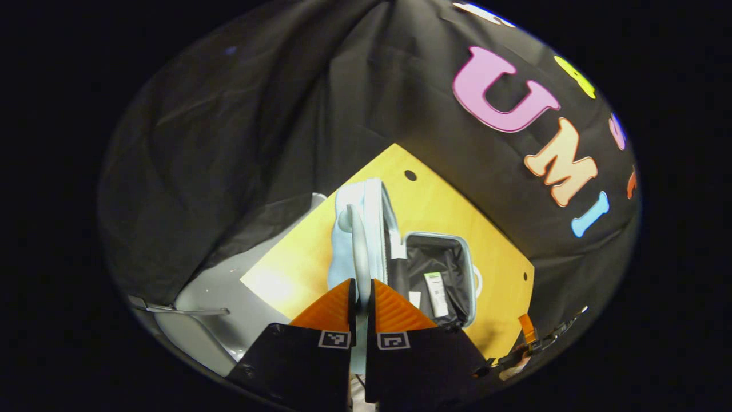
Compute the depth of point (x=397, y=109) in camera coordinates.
Roughly 57.9 cm.
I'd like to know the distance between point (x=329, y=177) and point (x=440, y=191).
Roughly 62.5 cm.
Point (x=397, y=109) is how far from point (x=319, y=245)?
Roughly 58.9 cm.
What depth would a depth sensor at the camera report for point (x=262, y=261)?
Roughly 31.3 cm.
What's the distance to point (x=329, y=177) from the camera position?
Roughly 102.2 cm.
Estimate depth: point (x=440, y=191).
Roughly 67.0 cm.
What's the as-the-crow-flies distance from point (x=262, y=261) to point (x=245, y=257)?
Roughly 75.1 cm.
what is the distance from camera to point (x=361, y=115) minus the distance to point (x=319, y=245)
Roughly 28.3 cm.
